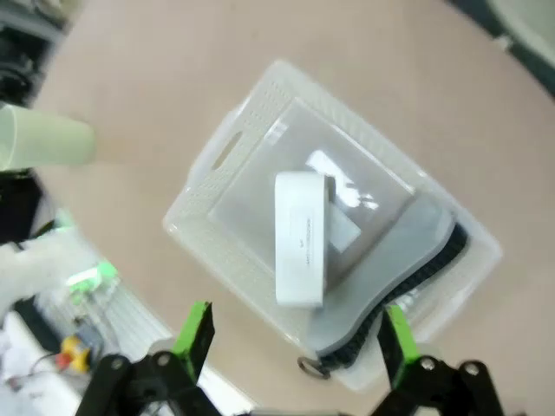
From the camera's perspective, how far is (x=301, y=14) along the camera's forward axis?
1.132 ft

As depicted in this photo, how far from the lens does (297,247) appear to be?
0.307m

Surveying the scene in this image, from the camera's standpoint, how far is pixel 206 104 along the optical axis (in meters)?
0.390

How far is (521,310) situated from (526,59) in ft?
1.066

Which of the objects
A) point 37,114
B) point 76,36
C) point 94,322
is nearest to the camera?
point 37,114

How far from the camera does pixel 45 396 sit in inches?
25.71

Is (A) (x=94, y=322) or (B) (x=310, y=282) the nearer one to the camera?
(B) (x=310, y=282)

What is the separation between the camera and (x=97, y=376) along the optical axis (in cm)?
8.3

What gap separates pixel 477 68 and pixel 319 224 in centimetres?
27.4

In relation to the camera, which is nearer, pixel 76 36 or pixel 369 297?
pixel 369 297

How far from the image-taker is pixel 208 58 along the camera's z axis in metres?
0.383

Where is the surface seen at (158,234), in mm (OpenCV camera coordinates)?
(-173, 30, 432)

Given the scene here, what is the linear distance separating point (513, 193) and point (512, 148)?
0.054 m

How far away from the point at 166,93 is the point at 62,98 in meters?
0.262

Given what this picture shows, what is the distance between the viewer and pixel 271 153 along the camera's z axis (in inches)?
14.74

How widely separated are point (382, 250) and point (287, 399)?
274mm

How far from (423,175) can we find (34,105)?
0.725 m

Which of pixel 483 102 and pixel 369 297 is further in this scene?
pixel 483 102

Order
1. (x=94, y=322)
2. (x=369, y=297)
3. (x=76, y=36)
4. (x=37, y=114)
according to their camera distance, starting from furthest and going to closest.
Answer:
(x=94, y=322) → (x=76, y=36) → (x=37, y=114) → (x=369, y=297)

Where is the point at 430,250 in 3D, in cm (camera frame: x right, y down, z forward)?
(13.0, 3.1, 24.5)

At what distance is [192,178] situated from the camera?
32.3cm

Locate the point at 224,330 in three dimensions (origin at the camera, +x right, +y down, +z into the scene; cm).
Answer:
(-7.6, 16.5, 42.0)

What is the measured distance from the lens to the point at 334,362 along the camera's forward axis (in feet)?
0.904
